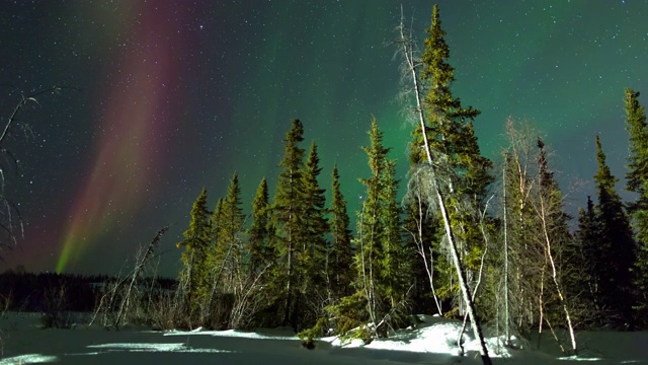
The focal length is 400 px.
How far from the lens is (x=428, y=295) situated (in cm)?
3441

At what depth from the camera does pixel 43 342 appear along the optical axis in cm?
943

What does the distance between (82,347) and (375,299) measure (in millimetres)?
11924

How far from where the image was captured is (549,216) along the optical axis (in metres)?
20.9

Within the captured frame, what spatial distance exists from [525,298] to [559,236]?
365 centimetres

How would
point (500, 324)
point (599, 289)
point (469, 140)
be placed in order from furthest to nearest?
point (599, 289) → point (469, 140) → point (500, 324)

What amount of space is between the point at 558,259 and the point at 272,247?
758 inches

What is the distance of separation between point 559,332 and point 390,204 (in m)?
13.6

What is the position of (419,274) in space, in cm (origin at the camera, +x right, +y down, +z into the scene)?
(893, 855, 3700)

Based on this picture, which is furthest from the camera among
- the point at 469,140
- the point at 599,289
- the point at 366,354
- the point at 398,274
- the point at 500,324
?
the point at 599,289

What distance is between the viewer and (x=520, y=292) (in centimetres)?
1794

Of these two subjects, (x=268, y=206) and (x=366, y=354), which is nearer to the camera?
(x=366, y=354)

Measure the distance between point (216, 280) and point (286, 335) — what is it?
4.46 metres

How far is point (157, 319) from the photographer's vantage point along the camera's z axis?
17406 mm

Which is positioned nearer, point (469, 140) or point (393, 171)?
point (469, 140)

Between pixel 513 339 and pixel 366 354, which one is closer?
pixel 366 354

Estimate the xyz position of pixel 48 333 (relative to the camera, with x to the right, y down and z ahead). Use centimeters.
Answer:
(-794, 433, 1141)

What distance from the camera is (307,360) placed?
9.82 m

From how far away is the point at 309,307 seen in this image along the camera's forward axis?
1023 inches

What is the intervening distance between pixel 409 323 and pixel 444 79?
39.2ft

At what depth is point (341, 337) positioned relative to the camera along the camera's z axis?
15398mm

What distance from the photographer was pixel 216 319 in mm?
18234

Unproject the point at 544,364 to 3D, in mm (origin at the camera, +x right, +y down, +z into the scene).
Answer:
(7973, 6580, 14352)
